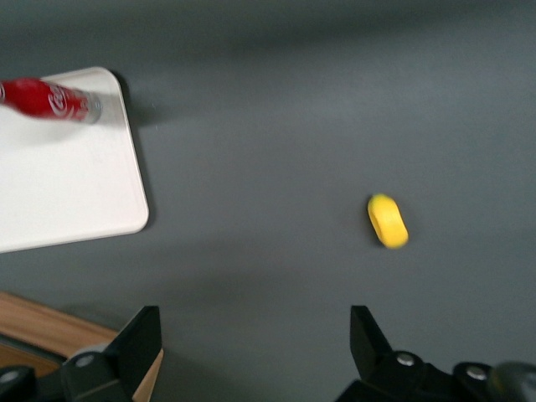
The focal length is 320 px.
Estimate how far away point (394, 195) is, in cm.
51.3
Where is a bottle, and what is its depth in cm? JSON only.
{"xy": [32, 96], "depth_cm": 38.8}
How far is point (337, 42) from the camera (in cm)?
48.2
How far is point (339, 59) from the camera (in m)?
0.49
